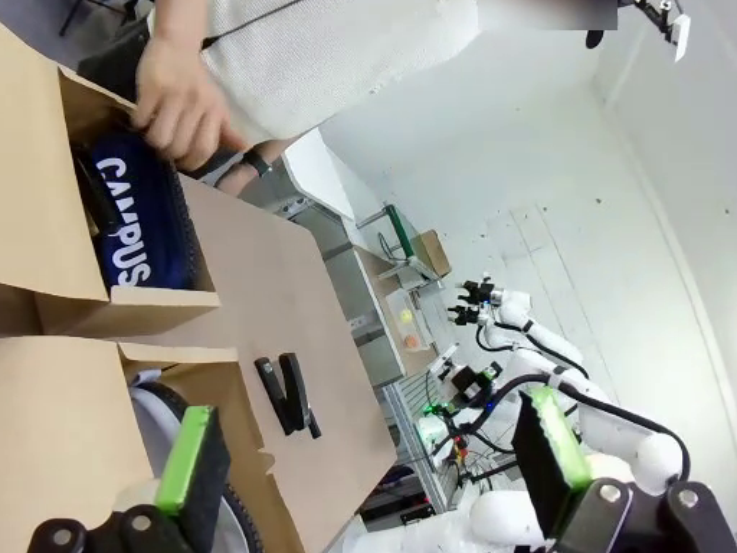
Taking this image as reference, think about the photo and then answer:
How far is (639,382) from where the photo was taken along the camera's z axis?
3243 mm

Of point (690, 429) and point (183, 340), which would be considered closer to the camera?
point (183, 340)

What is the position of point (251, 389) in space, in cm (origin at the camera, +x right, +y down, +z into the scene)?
(-15.7, 15.2, 67.9)

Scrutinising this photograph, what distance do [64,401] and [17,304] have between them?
14.1 cm

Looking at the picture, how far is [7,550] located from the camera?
0.206 m

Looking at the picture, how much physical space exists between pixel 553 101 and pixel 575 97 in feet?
0.613

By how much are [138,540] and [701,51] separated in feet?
10.368

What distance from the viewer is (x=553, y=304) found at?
11.365 feet

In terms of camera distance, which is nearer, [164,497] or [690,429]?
[164,497]

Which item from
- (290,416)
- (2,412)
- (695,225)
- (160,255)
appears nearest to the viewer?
(2,412)

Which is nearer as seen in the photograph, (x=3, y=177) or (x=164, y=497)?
(x=164, y=497)

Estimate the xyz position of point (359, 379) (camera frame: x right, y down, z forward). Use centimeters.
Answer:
(-1.9, 21.6, 108.0)

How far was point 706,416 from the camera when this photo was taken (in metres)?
3.074

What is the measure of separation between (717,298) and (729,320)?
0.171 meters

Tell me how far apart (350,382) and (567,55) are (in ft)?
10.137

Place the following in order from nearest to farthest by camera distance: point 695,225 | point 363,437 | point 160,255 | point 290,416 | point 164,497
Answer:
point 164,497 → point 160,255 → point 290,416 → point 363,437 → point 695,225

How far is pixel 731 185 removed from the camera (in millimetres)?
2475

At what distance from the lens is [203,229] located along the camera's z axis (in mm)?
736

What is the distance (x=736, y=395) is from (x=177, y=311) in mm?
3855

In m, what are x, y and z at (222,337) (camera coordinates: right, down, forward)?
(-0.191, 0.081, 0.665)

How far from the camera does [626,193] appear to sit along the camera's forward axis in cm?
342.6

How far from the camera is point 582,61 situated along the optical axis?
10.734ft

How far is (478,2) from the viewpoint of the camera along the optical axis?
71.6 centimetres
